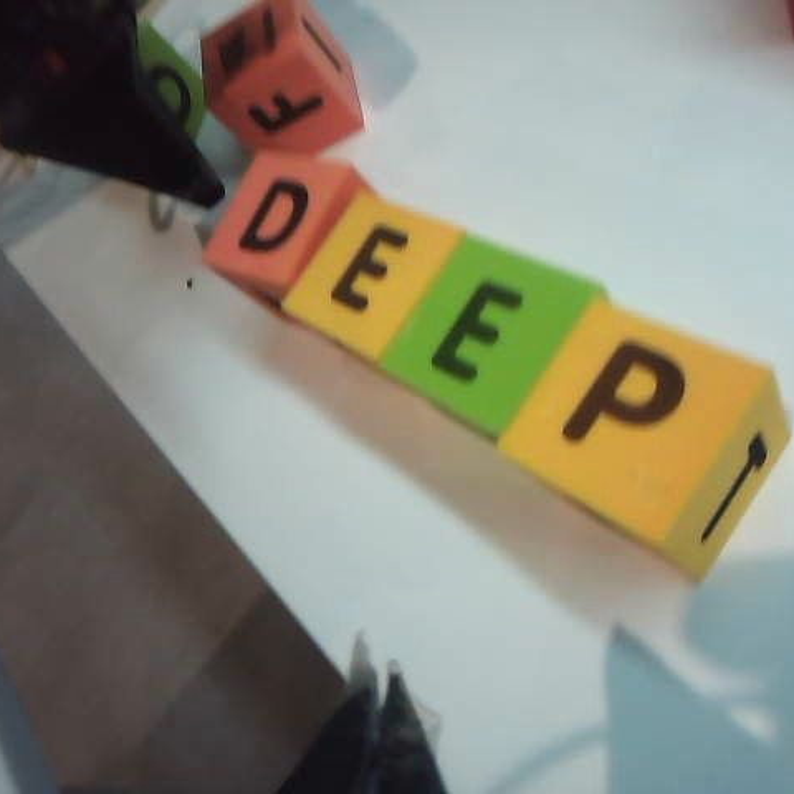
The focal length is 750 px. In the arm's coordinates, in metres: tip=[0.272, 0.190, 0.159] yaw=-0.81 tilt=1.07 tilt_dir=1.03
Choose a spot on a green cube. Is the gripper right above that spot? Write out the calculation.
Green cube: at (485, 331)
Spot straight below the gripper: (633, 737)
Gap right in the image ≈ -0.020 m
Gap up in the image ≈ 0.102 m
Image right, in the arm's axes = (cos(yaw), sin(yaw)) = (cos(-0.81), sin(-0.81)) = (0.689, -0.724)
Image up, in the arm's axes = (-sin(yaw), cos(yaw)) = (0.724, 0.689)
Move = gap right · image right + gap up · image up = -0.020 · (0.689, -0.724) + 0.102 · (0.724, 0.689) = (0.060, 0.085) m
Target = tip + move = (0.272, 0.190) + (0.060, 0.085) = (0.332, 0.275) m
Distance to move = √(0.060² + 0.085²) = 0.104 m
Lined up (within 0.02 m)? 0.104 ≥ 0.02, so no
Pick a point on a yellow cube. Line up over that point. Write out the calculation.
Yellow cube: at (659, 429)
Spot straight below the gripper: (633, 737)
Gap right in the image ≈ 0.025 m
Gap up in the image ≈ 0.065 m
Image right, in the arm's axes = (cos(yaw), sin(yaw)) = (cos(-0.81), sin(-0.81)) = (0.689, -0.724)
Image up, in the arm's axes = (-sin(yaw), cos(yaw)) = (0.724, 0.689)
Move = gap right · image right + gap up · image up = 0.025 · (0.689, -0.724) + 0.065 · (0.724, 0.689) = (0.064, 0.027) m
Target = tip + move = (0.272, 0.190) + (0.064, 0.027) = (0.336, 0.217) m
Distance to move = √(0.064² + 0.027²) = 0.069 m
Already lined up (within 0.02 m)? 0.069 ≥ 0.02, so no
